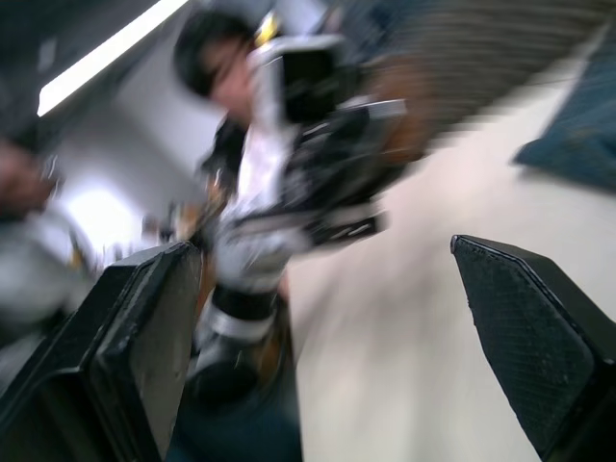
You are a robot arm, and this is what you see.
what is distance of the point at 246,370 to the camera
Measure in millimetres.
323 mm or so.
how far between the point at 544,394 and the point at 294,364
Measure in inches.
roughly 13.5 in
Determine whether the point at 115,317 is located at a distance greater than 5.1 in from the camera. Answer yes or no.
no
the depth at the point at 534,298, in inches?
Maybe 2.7 in.
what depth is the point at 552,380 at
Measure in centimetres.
Roughly 6.4 cm.
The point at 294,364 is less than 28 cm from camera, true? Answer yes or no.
no
